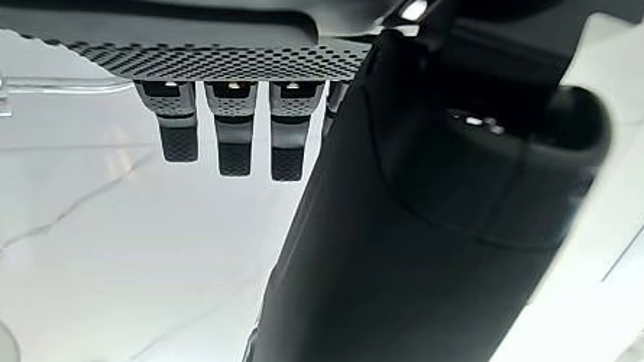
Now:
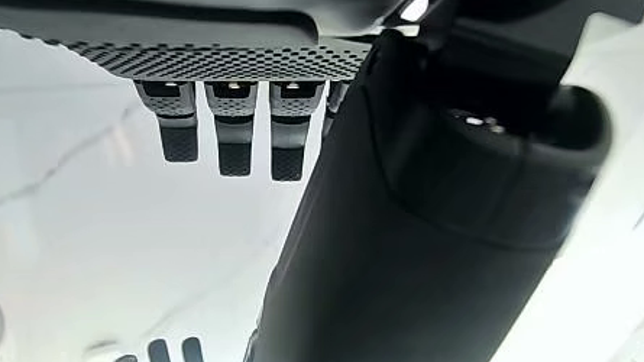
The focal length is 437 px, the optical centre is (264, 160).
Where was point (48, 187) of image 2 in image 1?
[58, 226]
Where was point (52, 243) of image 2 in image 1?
[56, 274]
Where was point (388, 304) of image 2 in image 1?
on the gripper
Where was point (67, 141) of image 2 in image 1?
[78, 188]
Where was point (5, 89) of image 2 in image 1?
[29, 146]
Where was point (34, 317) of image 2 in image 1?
[33, 339]
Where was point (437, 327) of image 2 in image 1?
on the gripper
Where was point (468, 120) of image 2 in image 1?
on the gripper
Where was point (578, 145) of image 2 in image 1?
on the gripper
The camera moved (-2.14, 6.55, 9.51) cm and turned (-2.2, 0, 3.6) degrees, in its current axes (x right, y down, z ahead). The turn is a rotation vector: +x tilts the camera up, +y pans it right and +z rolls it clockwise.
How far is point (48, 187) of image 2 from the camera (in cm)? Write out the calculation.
Same point in image 1: (58, 226)
Lens distortion: small
With the camera's turn undone = (58, 226) rotated by (2.2, 0, -3.6) degrees = (63, 222)
Disparity in y = 222 - 187 = 35 px
Pixels from centre = 222 - 160 = 62 px
Depth = (focal length * move down - pixels from centre * move ahead) / disparity = (437 * 6.55 - 62 * 9.51) / 35 = (2862.35 - 589.62) / 35 = 2272.73 / 35 = 64.9 cm
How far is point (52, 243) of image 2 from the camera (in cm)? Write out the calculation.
Same point in image 1: (56, 274)
Lens distortion: small
With the camera's turn undone = (56, 274) rotated by (2.2, 0, -3.6) degrees = (65, 269)
Disparity in y = 269 - 243 = 26 px
Pixels from centre = 269 - 160 = 109 px
Depth = (focal length * move down - pixels from centre * move ahead) / disparity = (437 * 6.55 - 109 * 9.51) / 26 = (2862.35 - 1036.59) / 26 = 1825.76 / 26 = 70.2 cm
